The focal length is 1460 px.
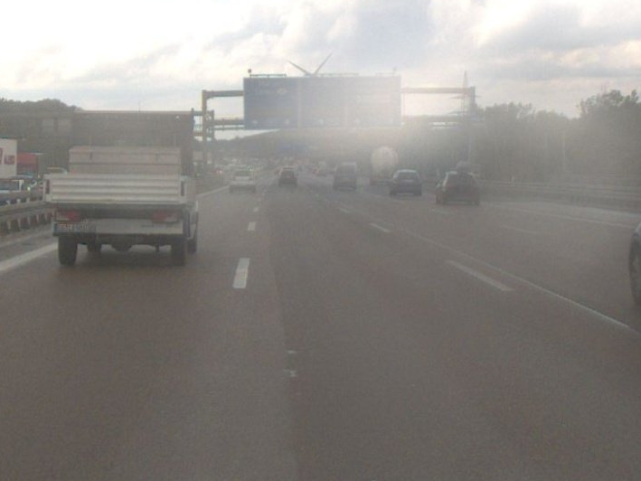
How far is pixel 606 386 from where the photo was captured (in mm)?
10323

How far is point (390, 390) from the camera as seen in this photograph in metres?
10.1

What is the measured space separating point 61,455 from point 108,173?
14.3 meters

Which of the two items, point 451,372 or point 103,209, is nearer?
point 451,372

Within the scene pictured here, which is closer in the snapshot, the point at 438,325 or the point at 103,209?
the point at 438,325

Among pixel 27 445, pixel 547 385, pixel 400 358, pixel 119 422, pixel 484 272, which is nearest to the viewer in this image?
pixel 27 445

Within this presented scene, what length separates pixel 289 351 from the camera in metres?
12.3

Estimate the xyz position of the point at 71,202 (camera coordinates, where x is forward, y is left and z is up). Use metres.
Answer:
(19.78, 3.37, 0.48)

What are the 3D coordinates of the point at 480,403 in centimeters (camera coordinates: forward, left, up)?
(959, -104, -101)

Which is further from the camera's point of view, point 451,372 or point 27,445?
point 451,372

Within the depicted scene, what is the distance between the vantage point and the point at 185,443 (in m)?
8.06

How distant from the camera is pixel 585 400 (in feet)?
32.6

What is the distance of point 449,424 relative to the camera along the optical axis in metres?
8.80

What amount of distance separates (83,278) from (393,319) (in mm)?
6518

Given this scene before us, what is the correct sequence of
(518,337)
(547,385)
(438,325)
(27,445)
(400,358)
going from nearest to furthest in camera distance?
(27,445), (547,385), (400,358), (518,337), (438,325)

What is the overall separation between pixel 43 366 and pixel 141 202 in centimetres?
873

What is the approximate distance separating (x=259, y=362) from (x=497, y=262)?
42.0 ft

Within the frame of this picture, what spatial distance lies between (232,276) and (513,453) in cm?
1243

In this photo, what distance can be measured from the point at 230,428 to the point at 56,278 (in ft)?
38.0

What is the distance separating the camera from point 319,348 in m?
12.5

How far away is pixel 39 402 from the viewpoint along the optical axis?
9474mm

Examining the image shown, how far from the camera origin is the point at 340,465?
7610mm

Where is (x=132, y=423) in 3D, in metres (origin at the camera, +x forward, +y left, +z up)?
(8.78, 1.12, -1.04)
